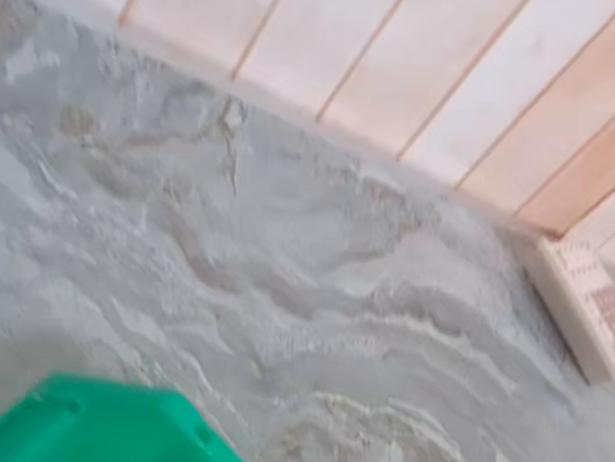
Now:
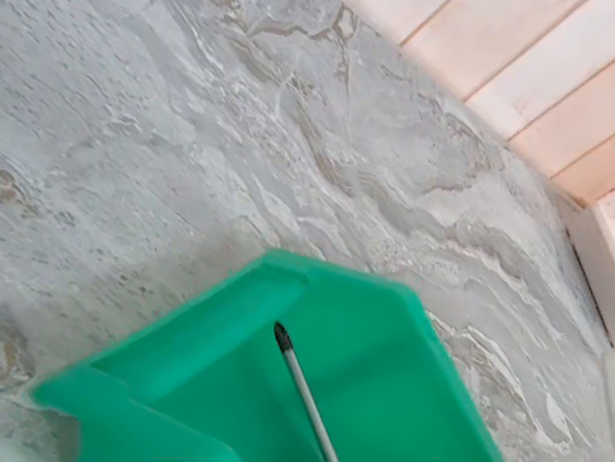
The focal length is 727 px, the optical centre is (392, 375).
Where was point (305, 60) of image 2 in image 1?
[179, 164]
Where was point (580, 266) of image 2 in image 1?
[542, 305]
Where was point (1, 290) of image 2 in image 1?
out of view
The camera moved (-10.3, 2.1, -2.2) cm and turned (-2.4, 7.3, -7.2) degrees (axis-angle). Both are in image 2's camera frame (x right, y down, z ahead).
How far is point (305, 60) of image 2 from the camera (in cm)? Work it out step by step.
Same point in image 1: (179, 164)
Lens distortion: small, but non-square pixels can throw off triangulation
Depth by eye ≈ 40.0 cm
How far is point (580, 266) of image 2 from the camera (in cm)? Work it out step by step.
Same point in image 1: (542, 305)
Lens distortion: small, but non-square pixels can throw off triangulation
Depth by eye ≈ 59.3 cm
